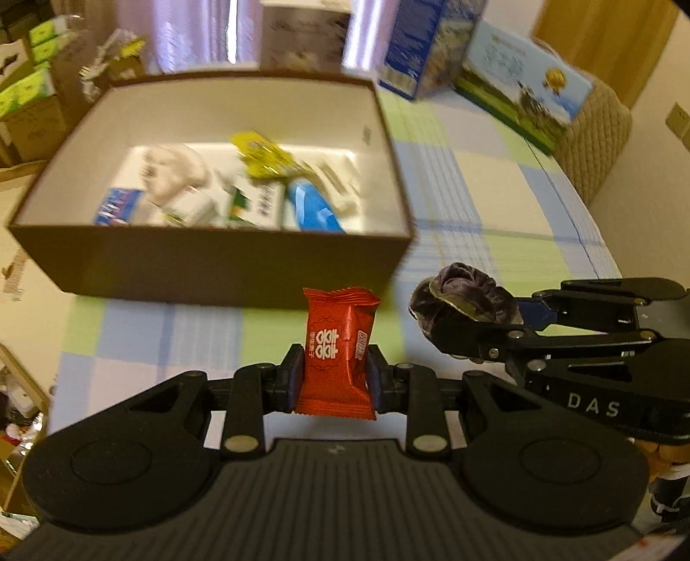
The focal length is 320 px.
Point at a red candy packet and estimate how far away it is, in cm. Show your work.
Location: (339, 358)
Edge pixels: (335, 417), (345, 288)
Span in pixels = sqrt((345 - 335)^2 + (417 - 288)^2) = 129 px
True span: about 5.3 cm
Depth = focal length * true span / span in pixels = 320 * 5.3 / 129 = 13.1 cm
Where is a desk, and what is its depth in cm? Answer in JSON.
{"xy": [497, 206], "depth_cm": 40.2}
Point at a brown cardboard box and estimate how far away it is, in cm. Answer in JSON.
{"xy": [214, 263], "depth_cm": 20.8}
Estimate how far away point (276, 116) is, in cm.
34.7
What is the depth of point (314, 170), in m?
0.335
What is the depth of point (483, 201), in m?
0.402
